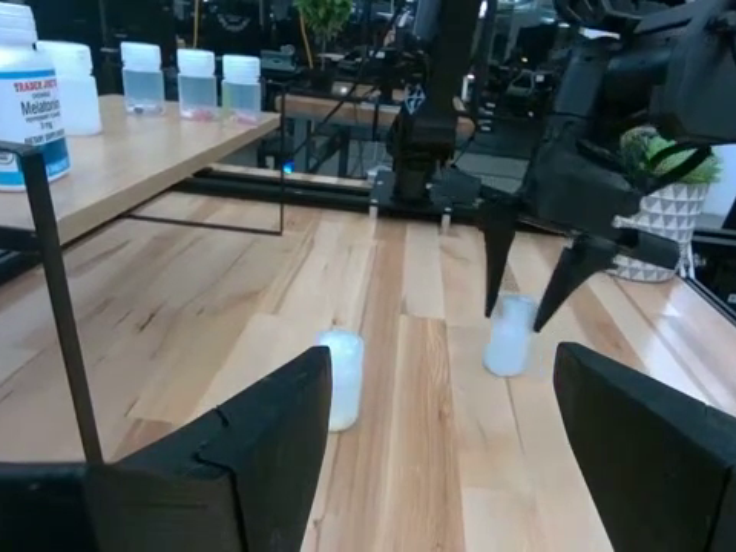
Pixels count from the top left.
The point at (49, 167) is at a depth of 26.8 cm.
The point at (135, 28) lies at roughly 367.6 cm from the camera.
The distance from the point at (83, 32) to the point at (325, 72) is 264.9 cm.
The scene depth at the point at (325, 72) is 214.9 cm.
